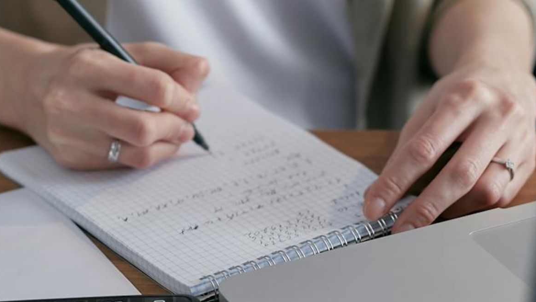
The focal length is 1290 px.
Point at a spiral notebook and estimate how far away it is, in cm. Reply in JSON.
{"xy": [217, 200], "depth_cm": 76.6}
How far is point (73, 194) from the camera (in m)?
0.779
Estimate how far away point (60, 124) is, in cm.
80.9
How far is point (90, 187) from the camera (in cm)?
79.0
